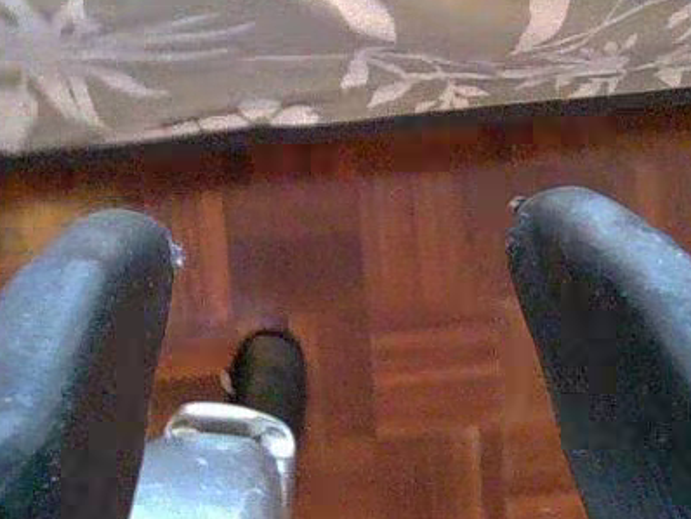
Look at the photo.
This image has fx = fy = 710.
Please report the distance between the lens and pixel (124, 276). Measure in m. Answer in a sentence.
Along the camera's viewing axis, pixel (124, 276) is 0.077 meters out.
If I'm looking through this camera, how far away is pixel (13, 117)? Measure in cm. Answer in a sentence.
Looking through the camera, pixel (13, 117) is about 39.9 centimeters away.
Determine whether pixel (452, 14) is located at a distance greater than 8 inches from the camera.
Yes.
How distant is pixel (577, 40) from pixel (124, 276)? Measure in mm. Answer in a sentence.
The direct distance between pixel (124, 276) and pixel (577, 40) works out to 394 millimeters.
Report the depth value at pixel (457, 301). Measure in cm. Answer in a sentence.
The z-distance from the camera to pixel (457, 301) is 69.3 centimeters.
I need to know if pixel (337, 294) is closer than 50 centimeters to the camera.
No.
